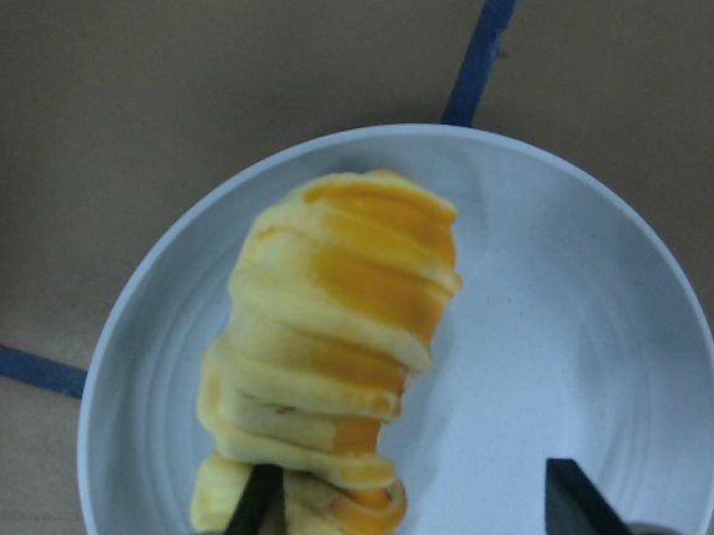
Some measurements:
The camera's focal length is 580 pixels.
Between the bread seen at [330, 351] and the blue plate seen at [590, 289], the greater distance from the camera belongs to the blue plate.
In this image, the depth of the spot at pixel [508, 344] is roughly 20.0 cm.
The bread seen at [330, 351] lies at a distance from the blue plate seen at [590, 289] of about 10.0 cm.
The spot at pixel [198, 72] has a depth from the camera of 19.1 cm.
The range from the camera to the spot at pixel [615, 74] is 19.9 cm.
